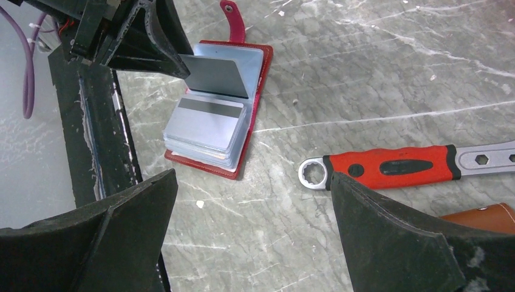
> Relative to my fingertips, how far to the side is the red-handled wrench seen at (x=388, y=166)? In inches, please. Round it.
Right 5in
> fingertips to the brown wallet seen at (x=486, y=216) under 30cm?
Yes
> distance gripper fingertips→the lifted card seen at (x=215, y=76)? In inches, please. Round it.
Approx. 7in
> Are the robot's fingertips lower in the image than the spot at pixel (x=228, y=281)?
No
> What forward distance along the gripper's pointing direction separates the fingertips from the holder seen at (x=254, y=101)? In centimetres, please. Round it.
Approx. 15cm
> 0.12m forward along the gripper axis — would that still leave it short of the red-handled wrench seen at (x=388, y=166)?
No
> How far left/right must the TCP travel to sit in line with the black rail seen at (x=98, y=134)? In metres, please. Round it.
Left 0.24m
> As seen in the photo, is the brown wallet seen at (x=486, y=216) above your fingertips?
No
